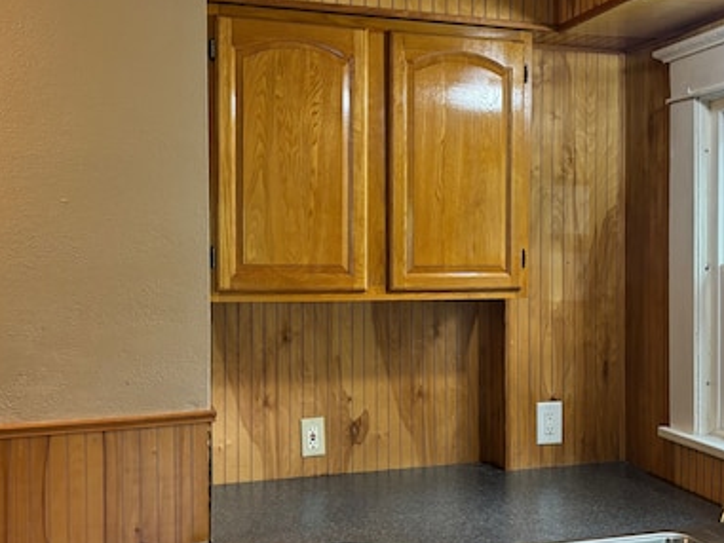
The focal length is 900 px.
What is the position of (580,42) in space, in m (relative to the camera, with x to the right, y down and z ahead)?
(0.64, -0.67, 2.58)

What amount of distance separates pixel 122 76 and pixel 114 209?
0.29 m

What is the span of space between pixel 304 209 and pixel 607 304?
102 centimetres

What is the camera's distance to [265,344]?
255 cm

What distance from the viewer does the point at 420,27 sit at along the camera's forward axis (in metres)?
2.37

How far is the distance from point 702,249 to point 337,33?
1133 mm

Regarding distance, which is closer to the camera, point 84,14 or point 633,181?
point 84,14

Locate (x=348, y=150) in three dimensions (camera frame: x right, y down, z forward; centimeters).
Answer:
(-3, -31, 231)

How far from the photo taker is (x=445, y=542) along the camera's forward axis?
2.03 metres

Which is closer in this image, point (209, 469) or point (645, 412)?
point (209, 469)

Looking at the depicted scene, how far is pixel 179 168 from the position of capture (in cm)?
207

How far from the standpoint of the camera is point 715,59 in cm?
225

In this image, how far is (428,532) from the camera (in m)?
2.09

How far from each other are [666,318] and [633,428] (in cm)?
38

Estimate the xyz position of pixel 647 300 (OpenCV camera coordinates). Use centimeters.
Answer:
(85, 9, 262)

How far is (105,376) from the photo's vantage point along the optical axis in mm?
2046

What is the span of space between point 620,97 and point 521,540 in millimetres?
1390

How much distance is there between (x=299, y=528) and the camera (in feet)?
7.03

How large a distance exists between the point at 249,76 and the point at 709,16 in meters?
1.20

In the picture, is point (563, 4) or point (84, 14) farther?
point (563, 4)

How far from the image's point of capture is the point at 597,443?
2.71 metres
